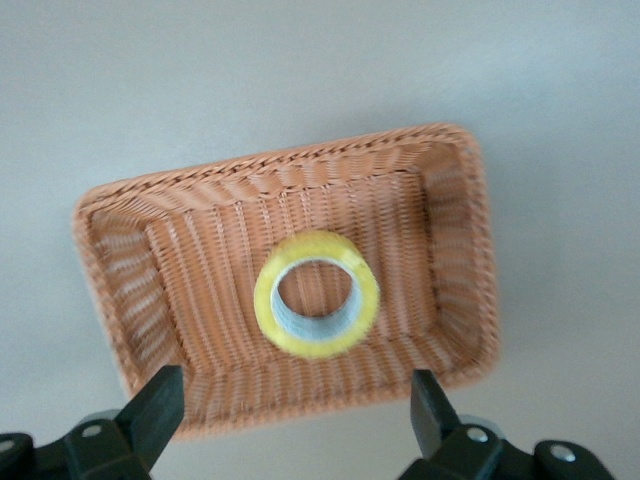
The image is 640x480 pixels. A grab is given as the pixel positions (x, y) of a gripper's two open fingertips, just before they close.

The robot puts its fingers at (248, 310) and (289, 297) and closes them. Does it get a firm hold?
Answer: Yes

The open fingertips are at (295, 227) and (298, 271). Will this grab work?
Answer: Yes

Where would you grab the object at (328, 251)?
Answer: [[246, 298], [289, 292]]

